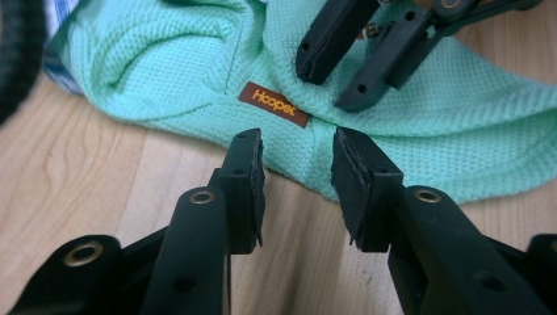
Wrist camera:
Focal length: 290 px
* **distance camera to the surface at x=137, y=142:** 121 millimeters
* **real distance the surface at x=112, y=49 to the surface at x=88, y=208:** 72 millimeters
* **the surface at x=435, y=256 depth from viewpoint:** 47 millimeters
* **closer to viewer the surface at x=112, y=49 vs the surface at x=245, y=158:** the surface at x=245, y=158
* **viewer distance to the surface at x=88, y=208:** 108 millimeters
